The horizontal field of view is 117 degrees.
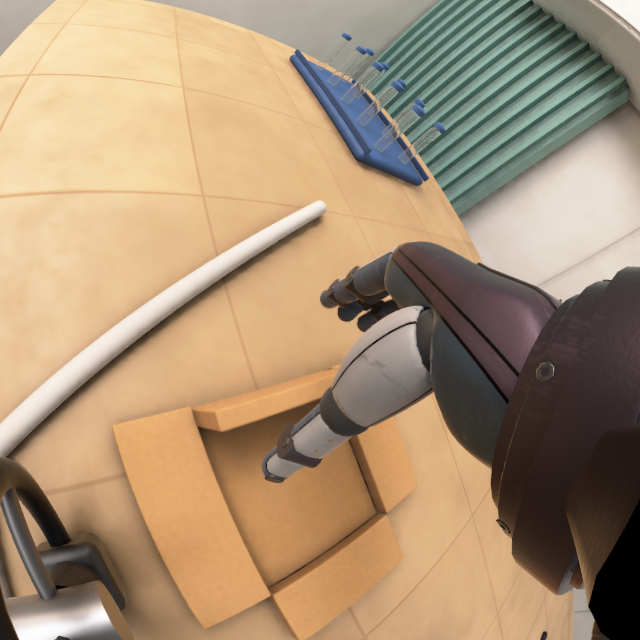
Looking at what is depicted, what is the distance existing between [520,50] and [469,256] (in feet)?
3.976

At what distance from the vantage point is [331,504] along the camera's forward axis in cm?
24.9

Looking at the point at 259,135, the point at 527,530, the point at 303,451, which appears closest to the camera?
the point at 527,530

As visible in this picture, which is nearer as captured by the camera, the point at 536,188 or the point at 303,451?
the point at 303,451

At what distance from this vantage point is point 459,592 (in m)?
0.287

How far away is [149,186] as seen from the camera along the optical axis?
268 millimetres

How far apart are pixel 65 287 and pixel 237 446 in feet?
0.611

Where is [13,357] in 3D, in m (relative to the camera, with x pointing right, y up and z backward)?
(-0.215, -0.026, -0.143)

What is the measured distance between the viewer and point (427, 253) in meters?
0.094

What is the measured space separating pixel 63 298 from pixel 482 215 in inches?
65.23

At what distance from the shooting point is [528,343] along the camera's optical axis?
5.0 cm

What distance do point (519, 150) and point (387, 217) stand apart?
1032 millimetres

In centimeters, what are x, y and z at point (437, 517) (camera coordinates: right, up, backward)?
(14.9, -25.0, -32.2)

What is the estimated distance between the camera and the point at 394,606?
23.1cm

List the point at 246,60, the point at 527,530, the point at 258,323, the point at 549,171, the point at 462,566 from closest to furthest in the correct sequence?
the point at 527,530 → the point at 258,323 → the point at 462,566 → the point at 246,60 → the point at 549,171

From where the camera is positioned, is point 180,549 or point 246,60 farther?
point 246,60

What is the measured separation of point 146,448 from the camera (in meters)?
0.171

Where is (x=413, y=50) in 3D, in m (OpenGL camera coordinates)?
(0.529, 1.526, -1.248)

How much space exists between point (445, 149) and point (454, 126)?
13.9 cm

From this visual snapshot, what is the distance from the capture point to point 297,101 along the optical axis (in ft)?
1.841

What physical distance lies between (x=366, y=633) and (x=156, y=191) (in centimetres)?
50.2

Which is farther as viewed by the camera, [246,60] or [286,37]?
[286,37]

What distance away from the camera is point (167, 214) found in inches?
10.63
